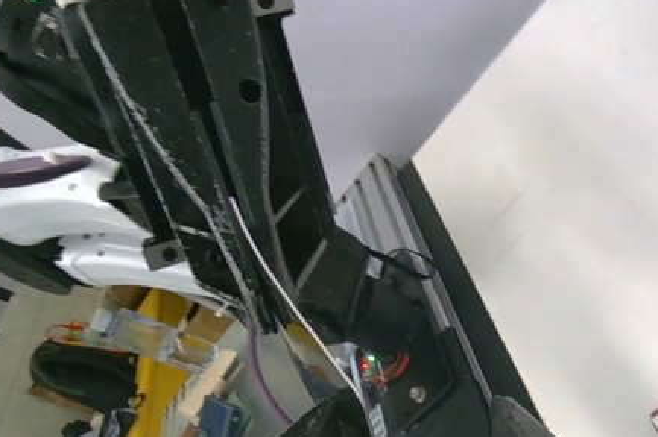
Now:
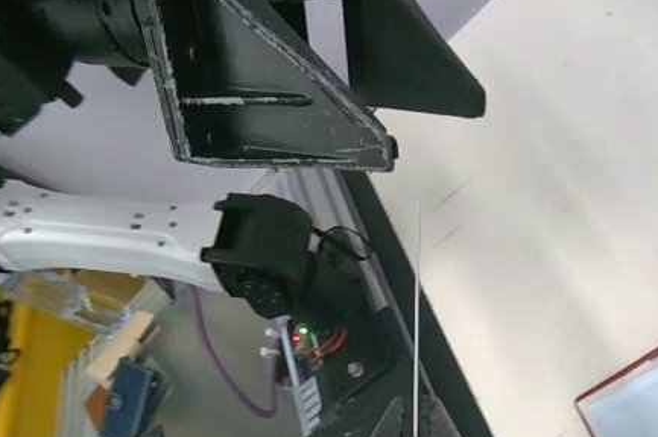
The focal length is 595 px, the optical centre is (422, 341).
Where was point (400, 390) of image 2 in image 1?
[464, 414]
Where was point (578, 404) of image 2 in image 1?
[654, 420]
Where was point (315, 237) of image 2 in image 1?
[376, 261]
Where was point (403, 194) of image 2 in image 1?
[463, 210]
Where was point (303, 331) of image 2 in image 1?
[371, 358]
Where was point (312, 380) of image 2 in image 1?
[377, 407]
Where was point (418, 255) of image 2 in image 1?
[480, 271]
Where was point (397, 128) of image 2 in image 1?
[456, 144]
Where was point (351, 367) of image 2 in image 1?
[414, 392]
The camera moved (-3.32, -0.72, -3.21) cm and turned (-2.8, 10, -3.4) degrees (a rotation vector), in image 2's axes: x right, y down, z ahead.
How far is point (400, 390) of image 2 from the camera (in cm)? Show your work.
Same point in image 1: (464, 414)
Lens distortion: small
Without the rotation = (464, 414) rotated by (2.8, -10, 3.4) degrees = (356, 384)
Parallax in x = 356 - 400 = -44 px
Pixels from centre = 356 - 422 = -66 px
Depth = (focal length × move right - pixels from centre × move ahead) / parallax = (595 × (-3.32) - (-66) × (-3.21)) / (-44) = (-1975.4 - 211.86) / (-44) = -2187.26 / (-44) = 49.7 cm
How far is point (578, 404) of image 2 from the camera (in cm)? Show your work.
Same point in image 1: (654, 420)
Lens distortion: small
Without the rotation = (654, 420) rotated by (2.8, -10, 3.4) degrees = (536, 397)
Parallax in x = 536 - 578 = -42 px
Pixels from centre = 536 - 422 = 114 px
Depth = (focal length × move right - pixels from centre × move ahead) / parallax = (595 × (-3.32) - 114 × (-3.21)) / (-42) = (-1975.4 - (-365.94)) / (-42) = -1609.46 / (-42) = 38.3 cm
